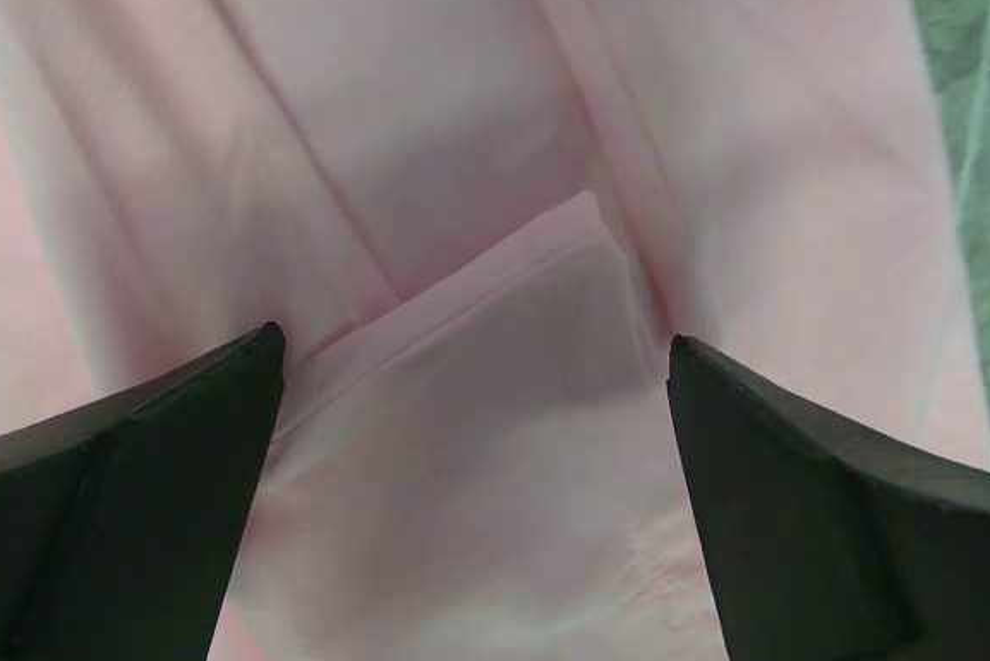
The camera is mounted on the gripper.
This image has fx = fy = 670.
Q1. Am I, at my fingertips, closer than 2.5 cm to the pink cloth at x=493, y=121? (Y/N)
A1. N

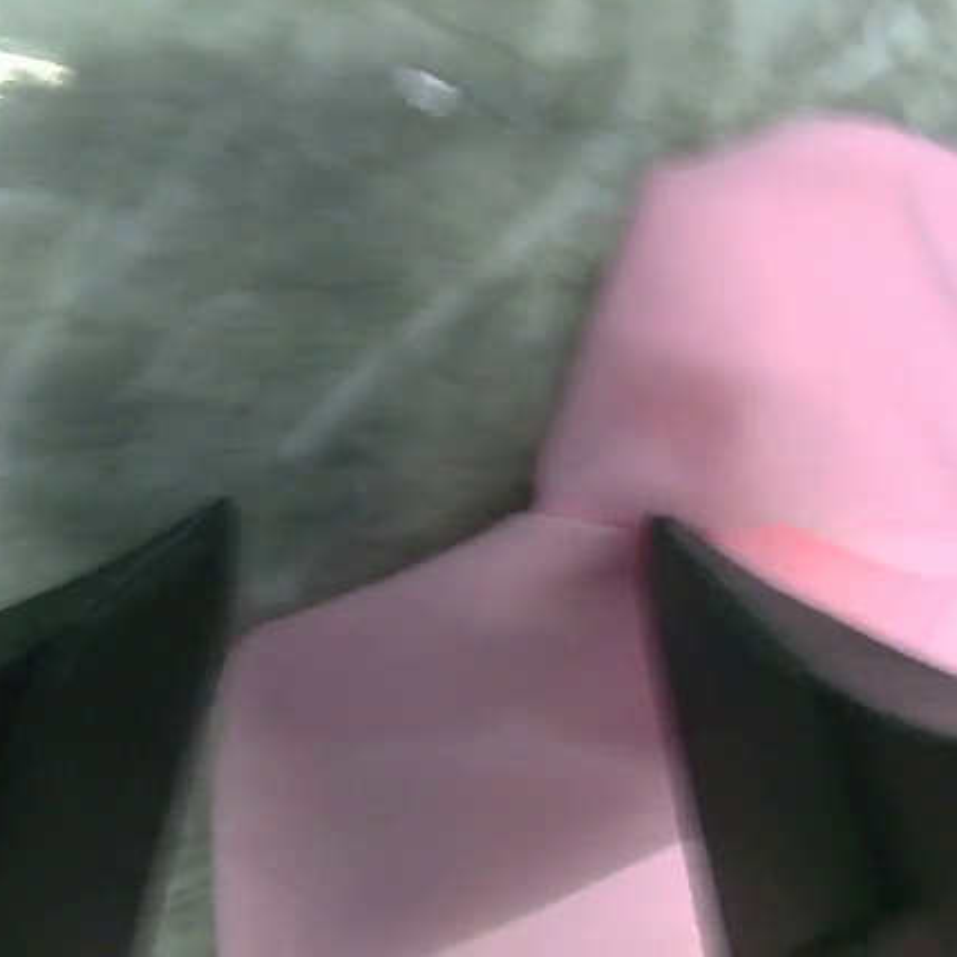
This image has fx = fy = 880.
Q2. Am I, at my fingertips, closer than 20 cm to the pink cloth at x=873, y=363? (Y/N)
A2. Y

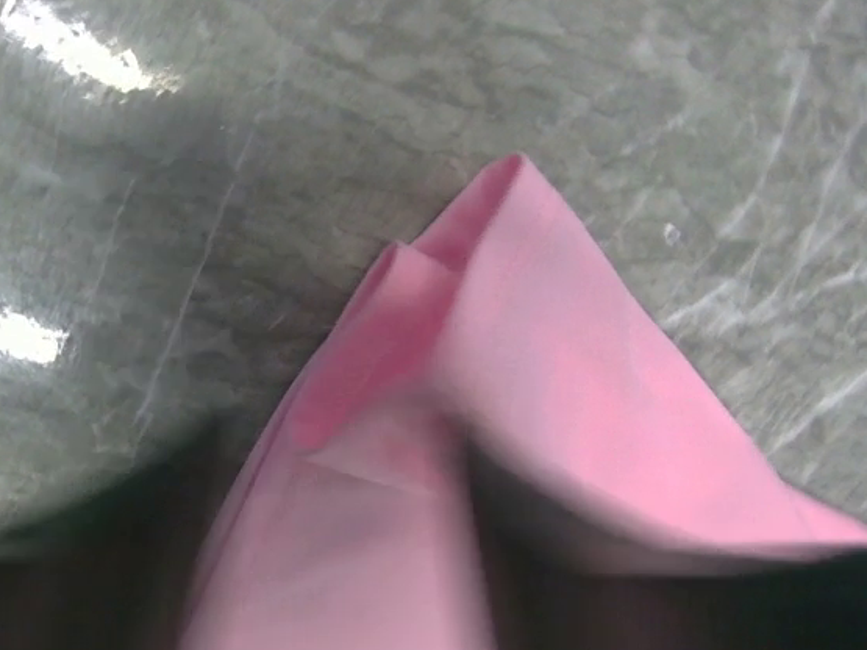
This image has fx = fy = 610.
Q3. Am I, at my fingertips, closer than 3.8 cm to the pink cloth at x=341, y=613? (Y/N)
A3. N

